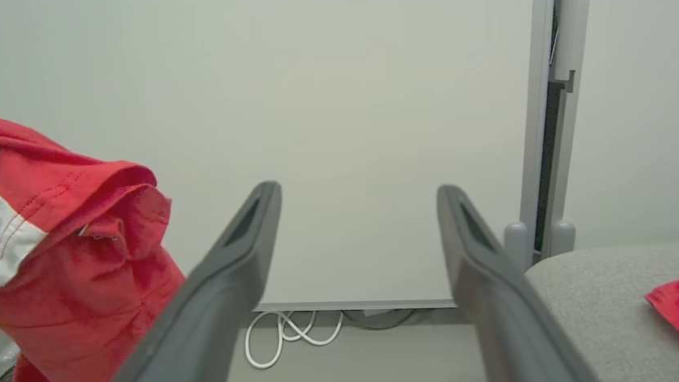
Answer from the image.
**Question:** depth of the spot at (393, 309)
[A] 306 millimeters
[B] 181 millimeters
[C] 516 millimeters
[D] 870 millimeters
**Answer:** D

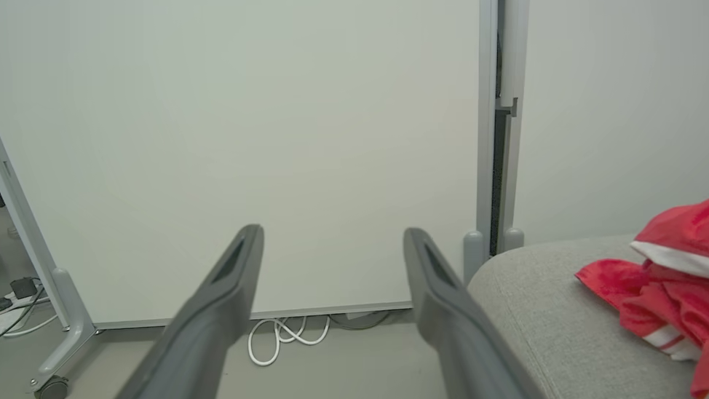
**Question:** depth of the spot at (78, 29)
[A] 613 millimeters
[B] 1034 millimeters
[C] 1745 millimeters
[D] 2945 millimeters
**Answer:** A

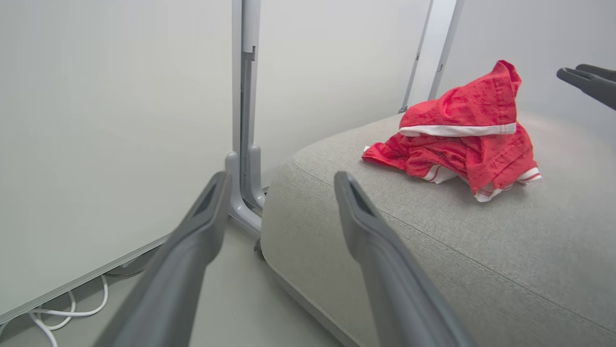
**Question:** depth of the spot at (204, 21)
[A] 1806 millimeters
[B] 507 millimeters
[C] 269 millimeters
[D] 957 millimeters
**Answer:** B

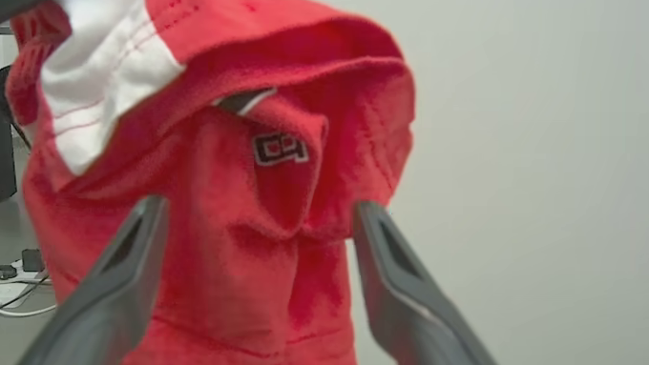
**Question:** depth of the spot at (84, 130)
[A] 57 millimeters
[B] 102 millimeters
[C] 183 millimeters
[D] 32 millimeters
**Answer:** B

